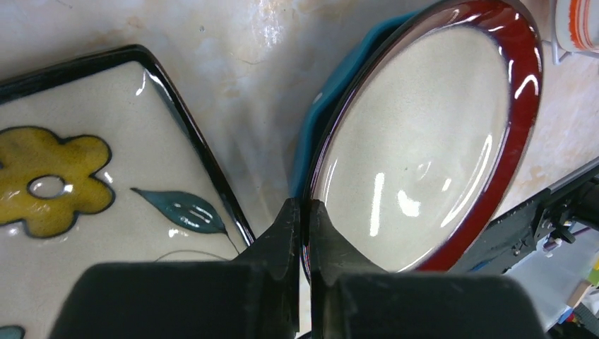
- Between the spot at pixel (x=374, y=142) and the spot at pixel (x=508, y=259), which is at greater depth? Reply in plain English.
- Of the spot at pixel (x=374, y=142) and the spot at pixel (x=508, y=259), the one with the larger depth is the spot at pixel (x=508, y=259).
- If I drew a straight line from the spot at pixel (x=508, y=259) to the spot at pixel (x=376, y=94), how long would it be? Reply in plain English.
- The distance separating the spot at pixel (x=508, y=259) and the spot at pixel (x=376, y=94) is roughly 385 mm.
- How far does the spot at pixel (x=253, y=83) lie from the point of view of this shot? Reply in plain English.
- Measured from the camera, the spot at pixel (x=253, y=83) is 145 mm away.
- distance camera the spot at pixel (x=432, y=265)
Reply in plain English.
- The range from the camera to the spot at pixel (x=432, y=265) is 246 mm.
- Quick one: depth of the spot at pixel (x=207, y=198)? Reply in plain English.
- The spot at pixel (x=207, y=198) appears at a camera distance of 138 mm.
